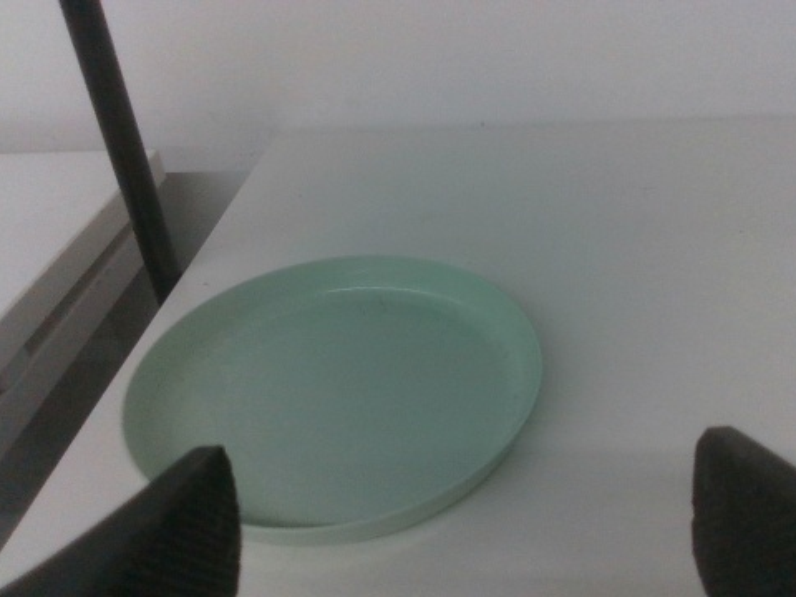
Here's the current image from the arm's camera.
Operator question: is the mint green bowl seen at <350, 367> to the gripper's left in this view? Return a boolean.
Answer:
True
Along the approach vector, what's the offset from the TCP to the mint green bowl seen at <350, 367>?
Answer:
23.1 cm.
